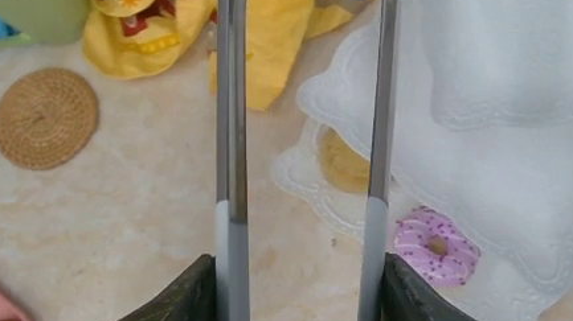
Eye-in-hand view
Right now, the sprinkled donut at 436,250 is 29.9 cm from the gripper tips.
